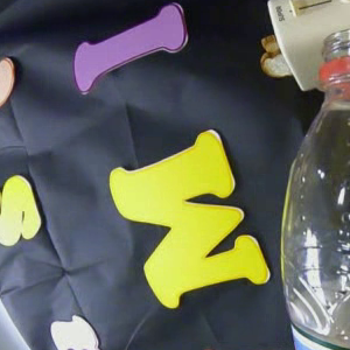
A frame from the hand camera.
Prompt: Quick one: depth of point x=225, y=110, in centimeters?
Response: 70.5 cm

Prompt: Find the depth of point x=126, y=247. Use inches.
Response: 33.5 in

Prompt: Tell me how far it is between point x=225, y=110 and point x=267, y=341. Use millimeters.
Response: 527 mm

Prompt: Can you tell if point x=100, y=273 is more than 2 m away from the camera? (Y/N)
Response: N

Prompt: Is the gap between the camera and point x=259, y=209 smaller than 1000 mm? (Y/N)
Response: Y

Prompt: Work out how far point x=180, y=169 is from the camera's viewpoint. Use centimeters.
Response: 75.3 cm

